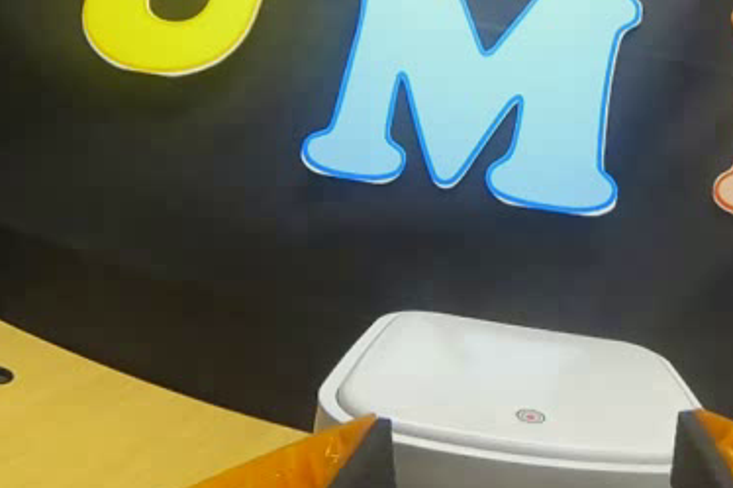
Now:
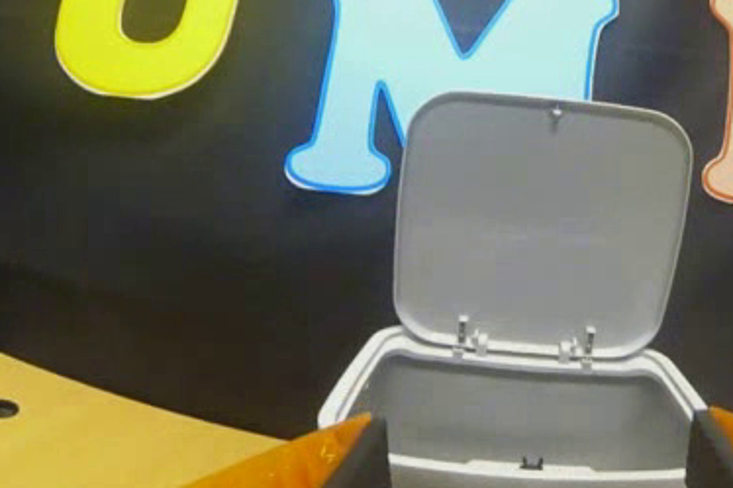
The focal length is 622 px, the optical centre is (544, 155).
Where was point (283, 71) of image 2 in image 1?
[307, 57]
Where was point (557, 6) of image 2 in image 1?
[581, 10]
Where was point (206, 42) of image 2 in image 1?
[233, 24]
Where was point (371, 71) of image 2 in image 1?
[393, 63]
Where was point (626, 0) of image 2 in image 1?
[649, 9]
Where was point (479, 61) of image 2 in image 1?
[500, 60]
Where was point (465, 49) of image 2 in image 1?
[487, 47]
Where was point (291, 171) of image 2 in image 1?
[307, 156]
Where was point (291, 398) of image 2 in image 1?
[289, 380]
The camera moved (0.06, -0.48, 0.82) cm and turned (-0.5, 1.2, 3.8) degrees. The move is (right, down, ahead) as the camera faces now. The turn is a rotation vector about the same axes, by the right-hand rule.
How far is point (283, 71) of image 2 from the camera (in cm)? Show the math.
Same point in image 1: (307, 57)
Lens distortion: too large to triangulate
Depth by eye ≈ 64.7 cm
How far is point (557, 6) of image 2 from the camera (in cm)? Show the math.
Same point in image 1: (581, 10)
Lens distortion: too large to triangulate
Depth by eye ≈ 68.8 cm
